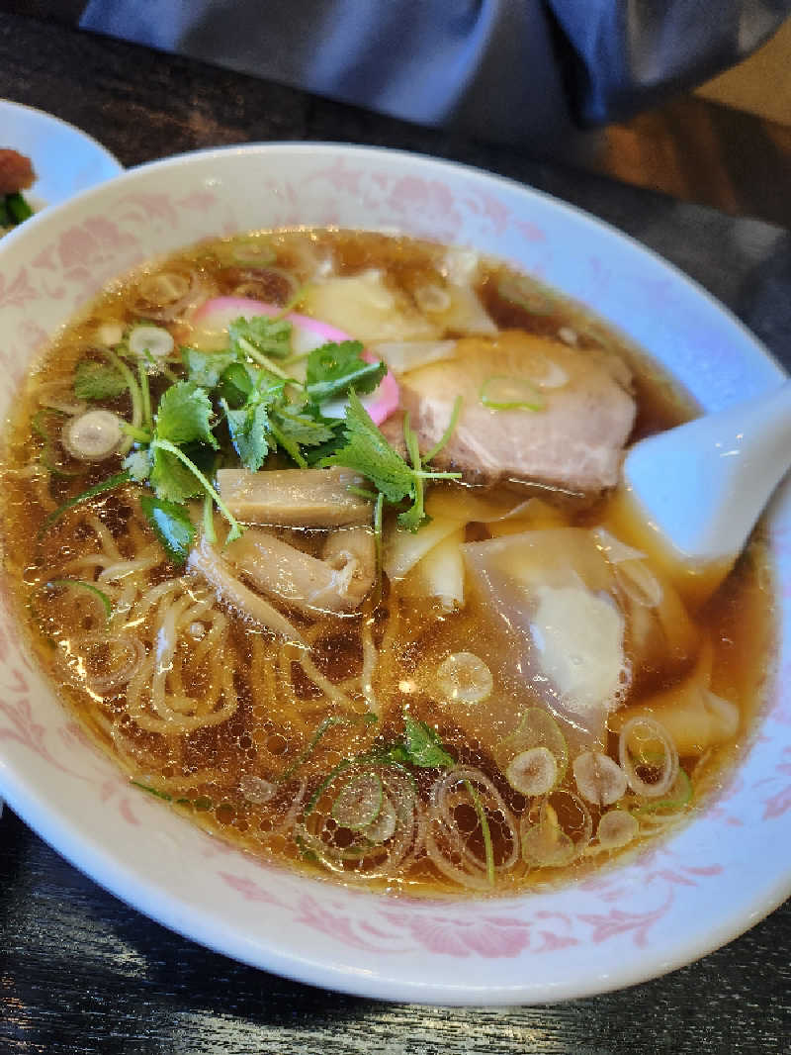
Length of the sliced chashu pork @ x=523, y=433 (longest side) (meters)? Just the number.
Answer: 0.057
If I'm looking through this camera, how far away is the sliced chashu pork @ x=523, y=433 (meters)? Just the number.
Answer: 0.268
